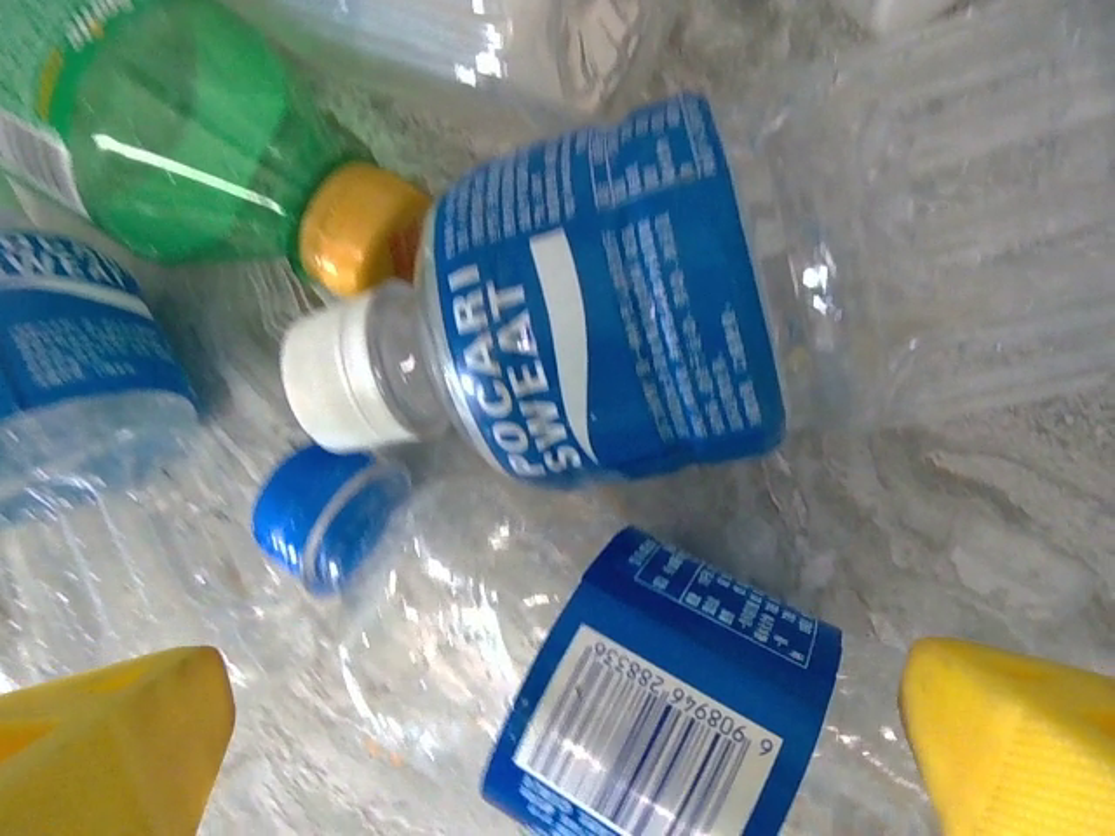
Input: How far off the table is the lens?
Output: 155 millimeters
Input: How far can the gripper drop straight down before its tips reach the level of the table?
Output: 64 millimeters
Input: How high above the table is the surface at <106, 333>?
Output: 37 millimeters
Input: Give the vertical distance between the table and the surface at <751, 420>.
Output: 50 millimeters
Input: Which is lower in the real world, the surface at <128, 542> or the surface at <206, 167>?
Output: The surface at <128, 542>
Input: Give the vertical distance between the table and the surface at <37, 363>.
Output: 51 millimeters
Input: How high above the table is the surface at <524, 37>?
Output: 51 millimeters
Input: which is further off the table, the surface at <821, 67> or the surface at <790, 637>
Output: The surface at <790, 637>
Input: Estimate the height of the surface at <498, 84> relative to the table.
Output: 46 millimeters
